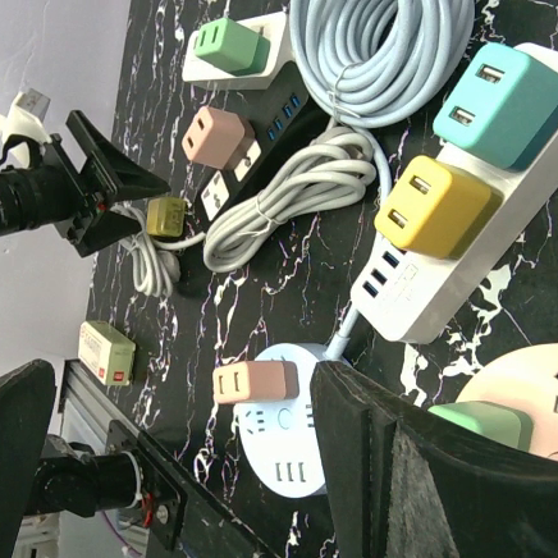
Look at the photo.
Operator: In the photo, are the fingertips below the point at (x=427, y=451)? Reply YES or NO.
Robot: NO
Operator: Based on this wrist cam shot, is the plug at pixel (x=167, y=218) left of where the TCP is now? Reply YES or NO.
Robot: YES
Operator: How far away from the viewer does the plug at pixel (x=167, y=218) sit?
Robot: around 54.1 centimeters
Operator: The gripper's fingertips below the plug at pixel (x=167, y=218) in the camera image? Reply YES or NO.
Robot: YES
